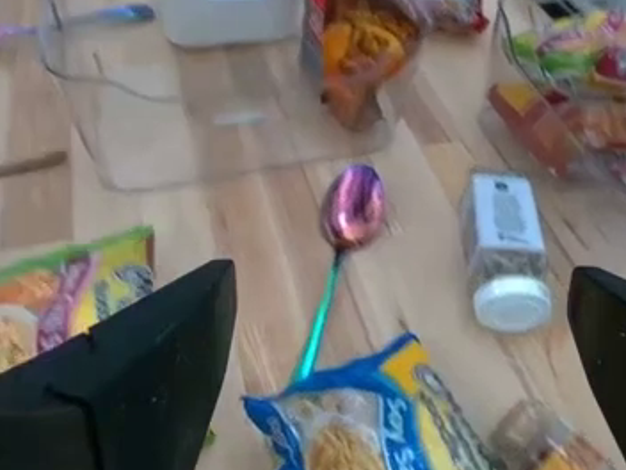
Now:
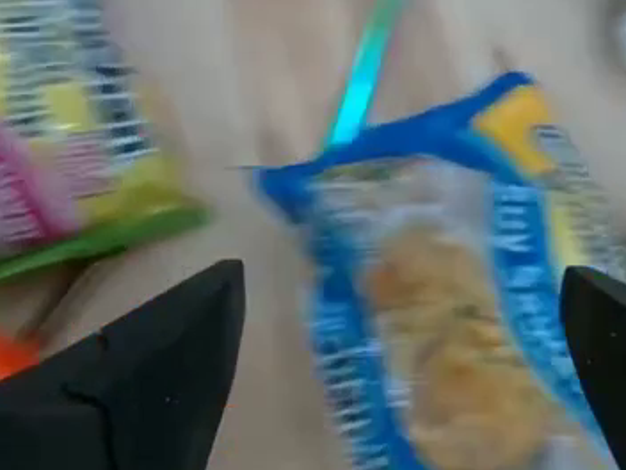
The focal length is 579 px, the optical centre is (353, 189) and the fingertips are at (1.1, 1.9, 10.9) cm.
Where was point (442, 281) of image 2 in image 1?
[353, 460]
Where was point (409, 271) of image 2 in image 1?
[332, 454]
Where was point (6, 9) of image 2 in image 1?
[104, 314]
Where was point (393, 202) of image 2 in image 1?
[321, 412]
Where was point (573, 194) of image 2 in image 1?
[434, 407]
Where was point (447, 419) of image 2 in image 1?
out of view
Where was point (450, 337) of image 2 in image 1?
out of view
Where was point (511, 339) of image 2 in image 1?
out of view
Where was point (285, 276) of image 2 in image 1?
out of view
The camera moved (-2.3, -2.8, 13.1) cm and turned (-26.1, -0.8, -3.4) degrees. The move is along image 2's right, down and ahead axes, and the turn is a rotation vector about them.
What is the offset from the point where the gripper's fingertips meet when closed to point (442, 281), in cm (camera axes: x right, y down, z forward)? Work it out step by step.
Same point in image 1: (353, 460)
Lens distortion: small
With the camera's turn undone = (353, 460) rotated by (26.1, 0.8, 3.4) degrees = (354, 179)
Parallax in y = 179 − 281 = -102 px
Pixels from centre = 179 − 189 = -10 px
Depth = (focal length × move down − pixels from centre × move ahead) / parallax = (579 × (-2.8) − (-10) × 13.1) / (-102) = (-1621.2 − (-131)) / (-102) = -1490.2 / (-102) = 14.6 cm
Right of the camera = (x − centre x) × depth / focal length = (442 − 353) × 14.6 / 579 = 2.2 cm
Down from the camera = (y − centre y) × depth / focal length = (281 − 189) × 14.6 / 579 = 2.3 cm
Offset = (right, down, depth) − fingertips = (2.2, 2.3, 14.6) − (1.1, 1.9, 10.9) = (1.1, 0.4, 3.7) cm
Would closing now pinch that exact spot? no
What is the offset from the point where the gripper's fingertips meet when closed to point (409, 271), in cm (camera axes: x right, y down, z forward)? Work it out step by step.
Same point in image 1: (332, 454)
Lens distortion: small
With the camera's turn undone = (332, 454) rotated by (26.1, 0.8, 3.4) degrees = (335, 173)
Parallax in y = 173 − 271 = -98 px
Pixels from centre = 173 − 189 = -16 px
Depth = (focal length × move down − pixels from centre × move ahead) / parallax = (579 × (-2.8) − (-16) × 13.1) / (-98) = (-1621.2 − (-209.6)) / (-98) = -1411.6 / (-98) = 14.4 cm
Right of the camera = (x − centre x) × depth / focal length = (409 − 353) × 14.4 / 579 = 1.4 cm
Down from the camera = (y − centre y) × depth / focal length = (271 − 189) × 14.4 / 579 = 2.0 cm
Offset = (right, down, depth) − fingertips = (1.4, 2.0, 14.4) − (1.1, 1.9, 10.9) = (0.3, 0.1, 3.5) cm
Would closing now pinch that exact spot? no
